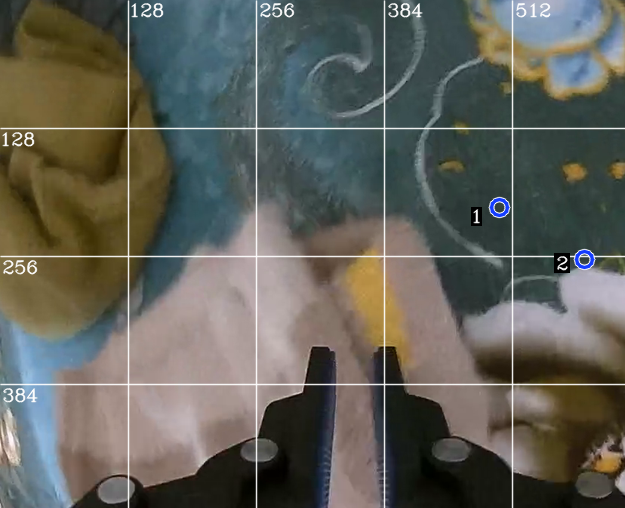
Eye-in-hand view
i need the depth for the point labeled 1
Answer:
approximately 19.0 centimetres
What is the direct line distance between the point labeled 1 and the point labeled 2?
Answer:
approximately 4.4 centimetres
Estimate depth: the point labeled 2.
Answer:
approximately 16.8 centimetres
